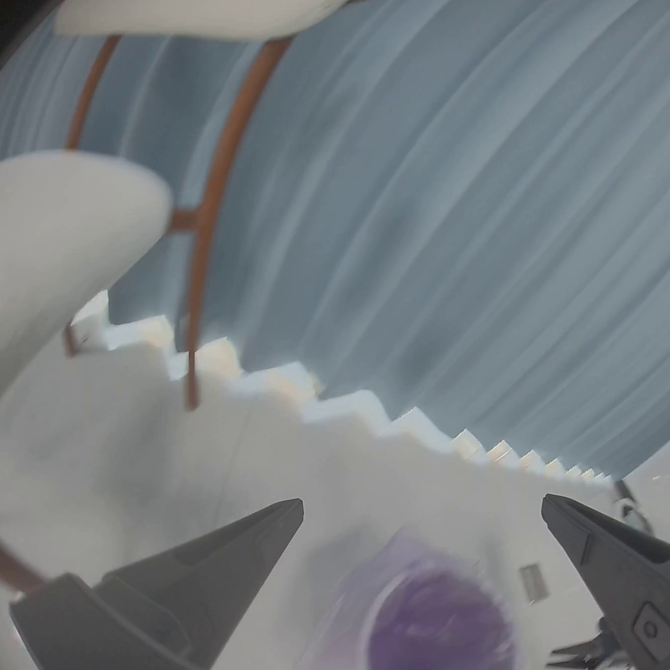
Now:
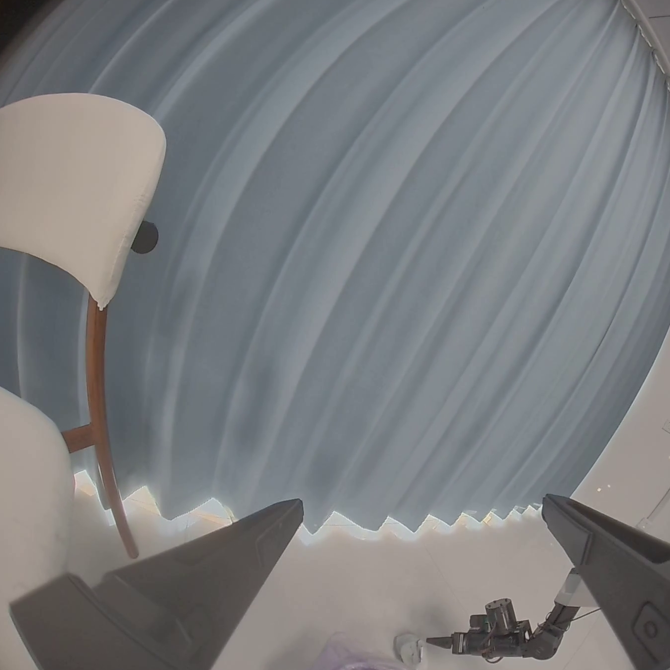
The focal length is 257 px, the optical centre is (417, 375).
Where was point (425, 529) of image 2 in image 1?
[494, 455]
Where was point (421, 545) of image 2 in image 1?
[485, 471]
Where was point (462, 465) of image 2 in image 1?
[555, 391]
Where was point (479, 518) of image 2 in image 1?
[545, 461]
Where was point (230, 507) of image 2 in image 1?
[315, 374]
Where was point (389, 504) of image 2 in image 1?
[472, 414]
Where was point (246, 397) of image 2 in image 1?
[370, 243]
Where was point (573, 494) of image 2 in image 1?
[631, 473]
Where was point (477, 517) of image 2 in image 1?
[544, 460]
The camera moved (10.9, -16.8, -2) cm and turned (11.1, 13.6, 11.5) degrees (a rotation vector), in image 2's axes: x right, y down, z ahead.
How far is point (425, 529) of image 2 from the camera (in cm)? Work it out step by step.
Same point in image 1: (494, 455)
Lens distortion: too large to triangulate
Depth ≈ 98.8 cm
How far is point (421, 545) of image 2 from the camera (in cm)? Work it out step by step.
Same point in image 1: (485, 471)
Lens distortion: too large to triangulate
Depth ≈ 89.6 cm
